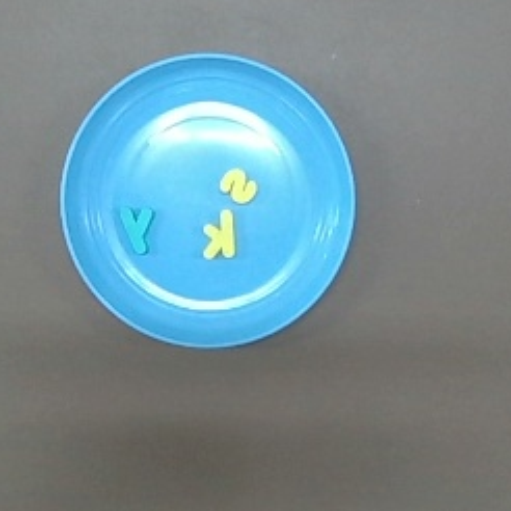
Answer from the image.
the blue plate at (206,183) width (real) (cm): 19.7
